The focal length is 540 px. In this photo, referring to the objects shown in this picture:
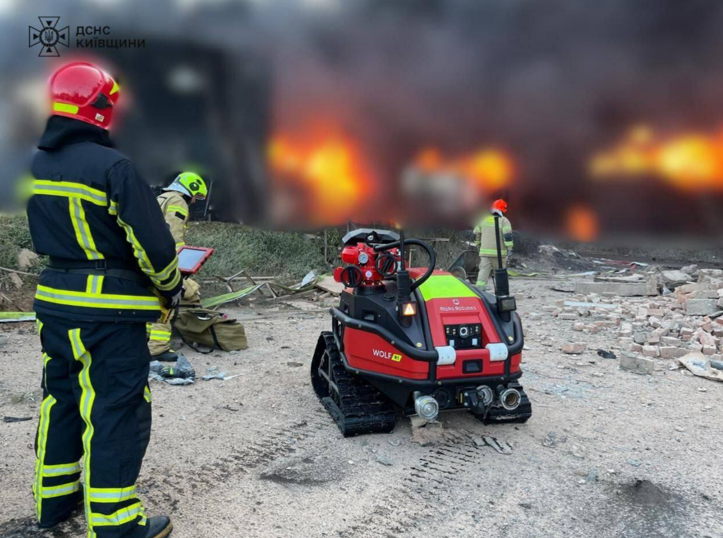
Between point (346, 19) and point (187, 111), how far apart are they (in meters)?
3.92

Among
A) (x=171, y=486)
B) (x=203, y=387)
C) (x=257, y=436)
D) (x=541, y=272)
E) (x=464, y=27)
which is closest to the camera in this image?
(x=171, y=486)

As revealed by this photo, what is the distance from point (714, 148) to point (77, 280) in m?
13.4

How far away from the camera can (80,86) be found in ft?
7.31

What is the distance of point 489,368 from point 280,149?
9.47 m

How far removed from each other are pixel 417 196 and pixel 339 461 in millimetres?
5508

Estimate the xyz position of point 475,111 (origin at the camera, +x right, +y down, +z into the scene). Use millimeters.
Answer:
(2053, -2837, 9695)

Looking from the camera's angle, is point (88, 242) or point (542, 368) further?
point (542, 368)

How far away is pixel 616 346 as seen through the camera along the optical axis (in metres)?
6.28

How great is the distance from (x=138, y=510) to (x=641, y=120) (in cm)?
1207

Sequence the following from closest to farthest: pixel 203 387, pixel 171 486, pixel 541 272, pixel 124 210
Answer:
pixel 124 210
pixel 171 486
pixel 203 387
pixel 541 272

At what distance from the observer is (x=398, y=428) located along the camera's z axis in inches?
148

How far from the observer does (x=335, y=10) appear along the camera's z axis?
11664 millimetres

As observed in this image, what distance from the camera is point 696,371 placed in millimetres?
5125

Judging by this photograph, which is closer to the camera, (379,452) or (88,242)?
(88,242)

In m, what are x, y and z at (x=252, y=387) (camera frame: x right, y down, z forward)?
(-0.94, 1.03, 4.67)

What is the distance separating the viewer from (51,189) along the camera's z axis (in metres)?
2.17

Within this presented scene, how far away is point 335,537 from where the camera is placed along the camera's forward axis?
252 cm

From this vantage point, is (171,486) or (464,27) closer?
(171,486)

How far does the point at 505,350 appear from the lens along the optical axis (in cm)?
339

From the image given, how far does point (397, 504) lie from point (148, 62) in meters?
10.7

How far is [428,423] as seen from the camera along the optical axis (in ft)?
12.1

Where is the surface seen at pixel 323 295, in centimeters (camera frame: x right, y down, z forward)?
(-63, 44, 897)
